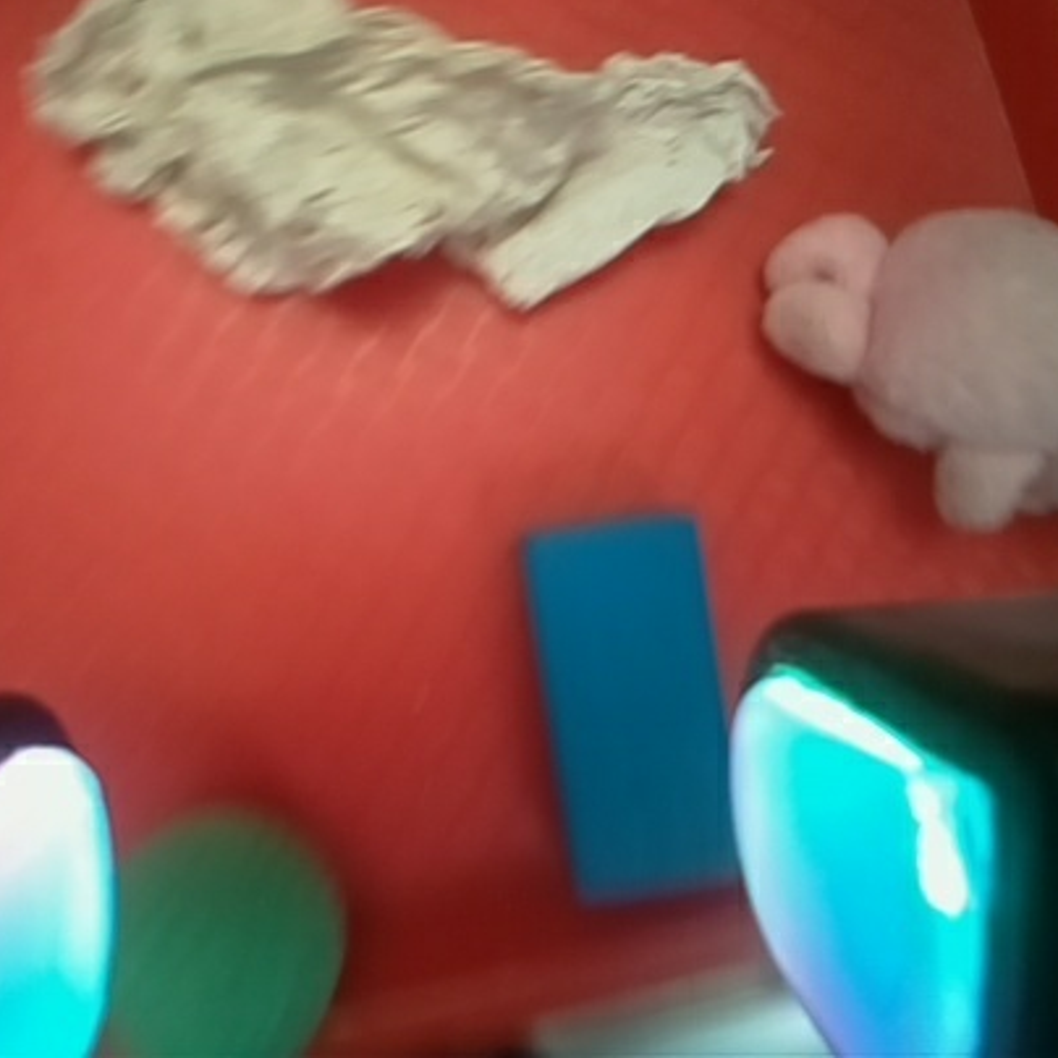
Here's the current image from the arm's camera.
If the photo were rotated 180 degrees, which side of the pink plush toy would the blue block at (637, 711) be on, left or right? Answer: right
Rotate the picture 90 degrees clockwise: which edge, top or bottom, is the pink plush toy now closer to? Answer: bottom
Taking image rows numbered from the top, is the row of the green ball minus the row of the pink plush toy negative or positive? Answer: positive
